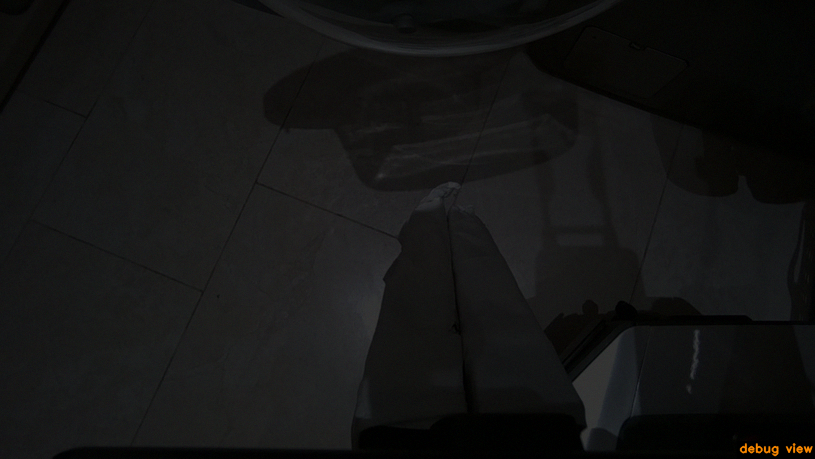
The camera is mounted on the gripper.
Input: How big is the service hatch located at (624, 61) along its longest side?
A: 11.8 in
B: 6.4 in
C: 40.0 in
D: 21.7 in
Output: B
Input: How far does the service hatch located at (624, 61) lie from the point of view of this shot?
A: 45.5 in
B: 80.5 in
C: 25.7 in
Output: C
